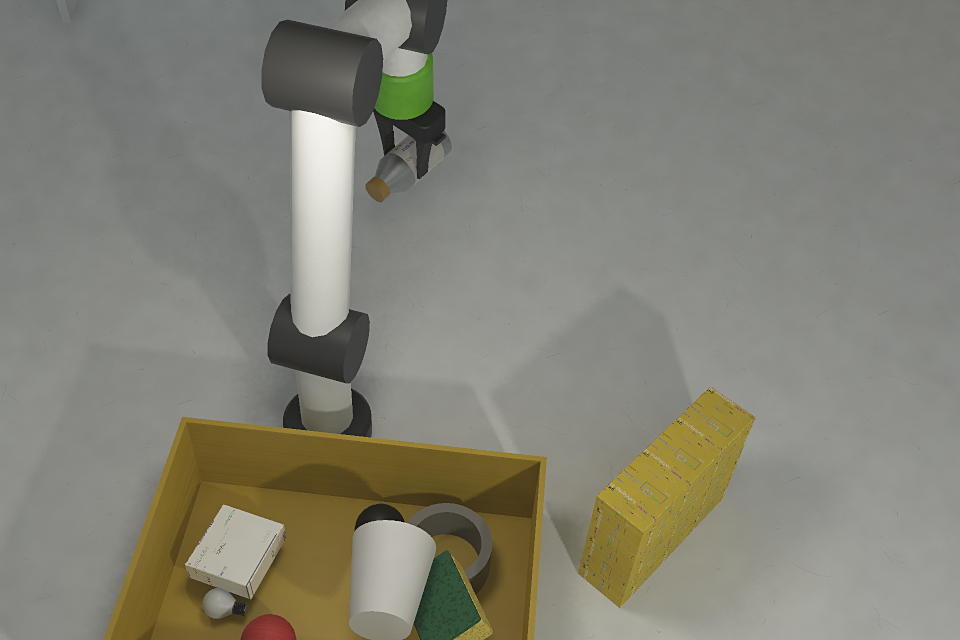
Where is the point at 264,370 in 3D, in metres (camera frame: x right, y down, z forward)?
(-0.275, 0.065, 1.375)

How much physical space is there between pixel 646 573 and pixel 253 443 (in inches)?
17.95

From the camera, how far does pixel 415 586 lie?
3.427 feet

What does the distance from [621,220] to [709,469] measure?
0.557m

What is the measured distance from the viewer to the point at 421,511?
1.189 meters

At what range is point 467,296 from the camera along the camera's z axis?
147.7 centimetres

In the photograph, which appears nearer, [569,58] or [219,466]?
[219,466]

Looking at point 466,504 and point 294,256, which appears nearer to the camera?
point 294,256

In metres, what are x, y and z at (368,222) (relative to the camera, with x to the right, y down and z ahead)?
(-0.162, -0.142, 1.565)

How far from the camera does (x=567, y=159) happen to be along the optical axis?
1.681 m

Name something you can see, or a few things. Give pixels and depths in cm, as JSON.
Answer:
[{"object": "bottle", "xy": [402, 168], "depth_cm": 132.3}, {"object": "cup", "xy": [388, 578], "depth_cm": 103.2}]

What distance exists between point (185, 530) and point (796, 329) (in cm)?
83.5

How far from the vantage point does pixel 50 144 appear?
1.646m

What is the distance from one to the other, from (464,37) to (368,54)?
3.151 feet

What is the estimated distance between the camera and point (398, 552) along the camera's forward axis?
1.049 metres

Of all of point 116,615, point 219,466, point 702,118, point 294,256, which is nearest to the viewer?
point 116,615

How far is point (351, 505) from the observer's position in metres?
1.245

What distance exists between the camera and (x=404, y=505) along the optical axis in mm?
1249
